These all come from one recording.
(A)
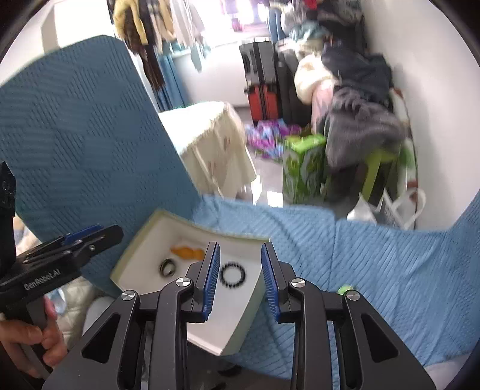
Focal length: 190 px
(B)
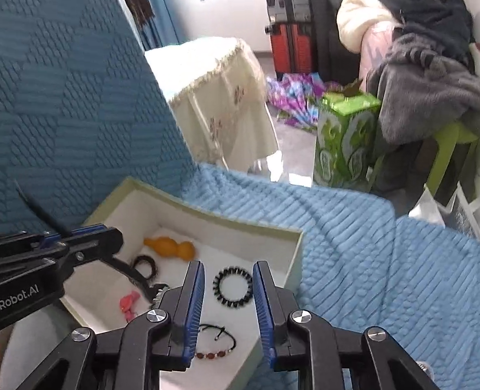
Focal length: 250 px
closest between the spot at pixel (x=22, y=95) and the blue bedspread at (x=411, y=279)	the spot at pixel (x=22, y=95)
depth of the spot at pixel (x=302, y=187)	38.8 centimeters
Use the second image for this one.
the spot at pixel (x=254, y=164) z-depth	89.4 centimeters
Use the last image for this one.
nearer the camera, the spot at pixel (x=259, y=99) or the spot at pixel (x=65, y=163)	the spot at pixel (x=65, y=163)
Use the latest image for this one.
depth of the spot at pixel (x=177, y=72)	48.3 centimeters
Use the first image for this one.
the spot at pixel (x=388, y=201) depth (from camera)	50.4 centimeters
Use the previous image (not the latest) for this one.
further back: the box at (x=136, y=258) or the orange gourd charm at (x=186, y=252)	the orange gourd charm
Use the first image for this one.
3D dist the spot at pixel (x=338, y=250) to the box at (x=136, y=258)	39.9 centimeters
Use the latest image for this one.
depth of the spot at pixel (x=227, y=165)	67.1 centimeters
